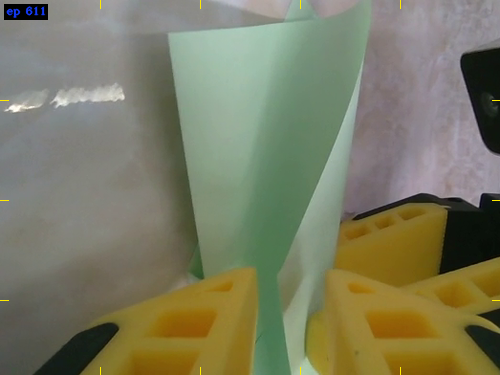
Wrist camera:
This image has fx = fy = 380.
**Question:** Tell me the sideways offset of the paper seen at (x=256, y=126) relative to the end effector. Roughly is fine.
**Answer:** left by 1 cm

